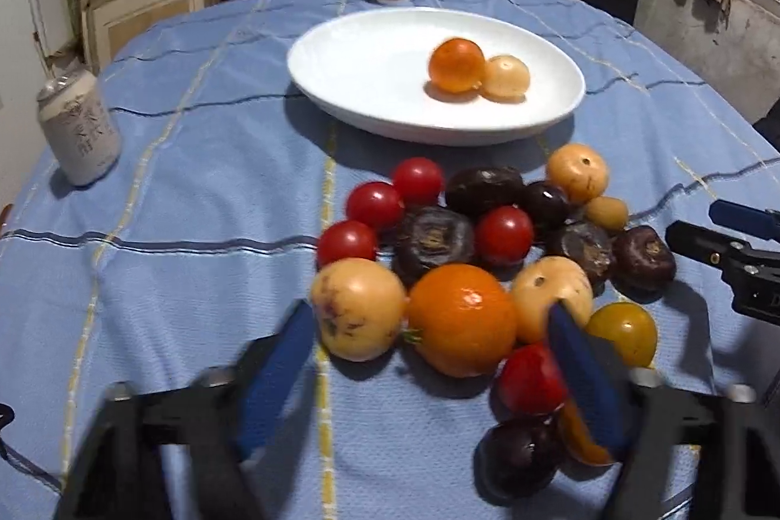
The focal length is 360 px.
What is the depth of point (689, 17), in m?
1.155
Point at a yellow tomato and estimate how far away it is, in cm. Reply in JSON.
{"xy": [623, 333], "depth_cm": 12.8}
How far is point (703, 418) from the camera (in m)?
0.053
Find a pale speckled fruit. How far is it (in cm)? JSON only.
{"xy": [359, 316], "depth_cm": 12.7}
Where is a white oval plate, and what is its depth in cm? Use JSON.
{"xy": [341, 59], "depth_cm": 31.3}
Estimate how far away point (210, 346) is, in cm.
14.0
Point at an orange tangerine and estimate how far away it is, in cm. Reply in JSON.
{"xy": [462, 319], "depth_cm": 12.5}
